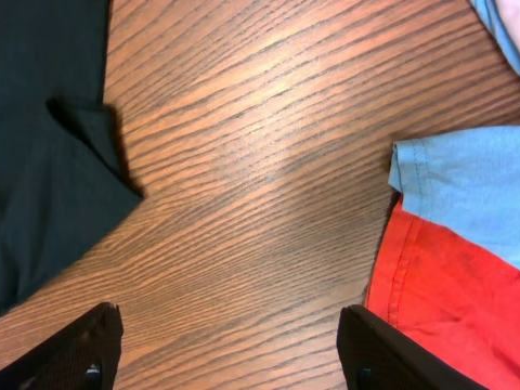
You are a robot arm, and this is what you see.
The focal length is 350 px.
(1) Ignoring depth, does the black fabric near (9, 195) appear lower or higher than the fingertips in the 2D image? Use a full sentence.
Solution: The black fabric near (9, 195) is higher in the 2D image.
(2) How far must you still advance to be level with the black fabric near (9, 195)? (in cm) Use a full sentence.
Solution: Projected onto the approach axis, the distance from the fingertips to the black fabric near (9, 195) comes to 19.0 cm.
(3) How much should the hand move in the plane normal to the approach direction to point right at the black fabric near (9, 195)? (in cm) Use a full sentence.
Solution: The in-plane displacement from the gripper axis to the black fabric near (9, 195) amounts to 18.3 cm to the left and 5.1 cm down.
